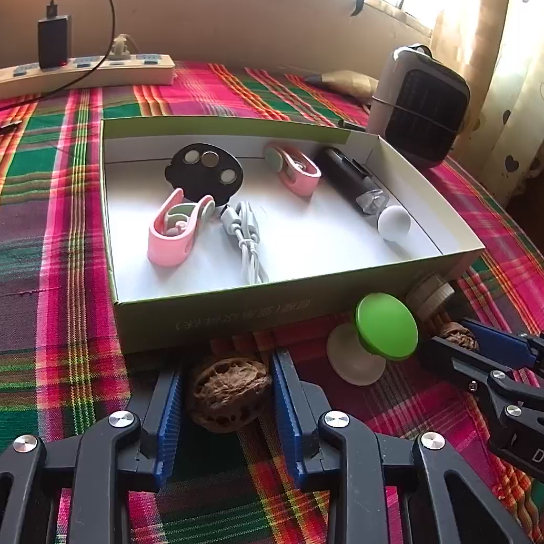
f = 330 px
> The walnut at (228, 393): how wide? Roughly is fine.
3 cm
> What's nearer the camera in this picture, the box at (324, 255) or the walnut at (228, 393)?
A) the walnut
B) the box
A
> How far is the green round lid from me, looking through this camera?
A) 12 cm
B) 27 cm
A
